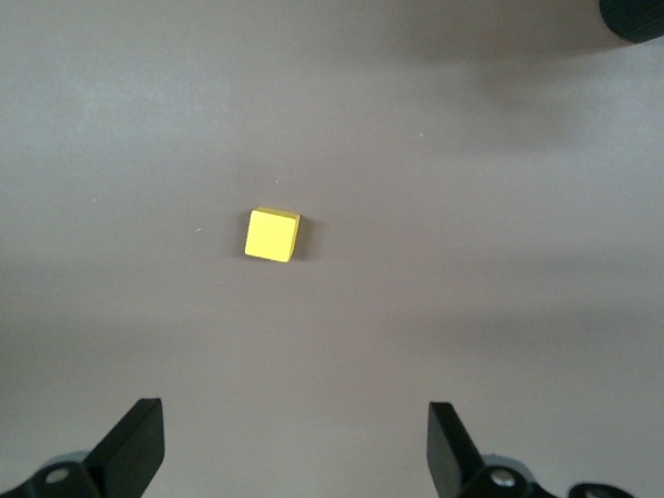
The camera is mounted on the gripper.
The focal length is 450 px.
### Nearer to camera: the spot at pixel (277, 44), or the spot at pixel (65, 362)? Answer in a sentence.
The spot at pixel (277, 44) is the nearer one.

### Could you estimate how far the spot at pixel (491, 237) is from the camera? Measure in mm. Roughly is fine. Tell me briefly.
Close to 528mm.

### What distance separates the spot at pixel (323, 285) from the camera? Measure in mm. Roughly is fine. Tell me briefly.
546mm.

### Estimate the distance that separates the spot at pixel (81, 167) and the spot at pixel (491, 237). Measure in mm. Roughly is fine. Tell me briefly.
Around 491mm, point to point.

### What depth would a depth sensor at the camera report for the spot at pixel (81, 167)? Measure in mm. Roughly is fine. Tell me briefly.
Somewhere near 529mm.

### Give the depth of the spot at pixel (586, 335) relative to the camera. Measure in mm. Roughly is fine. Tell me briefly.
Looks like 546mm.

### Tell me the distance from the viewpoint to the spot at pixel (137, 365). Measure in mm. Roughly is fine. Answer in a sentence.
It's roughly 573mm from the lens.

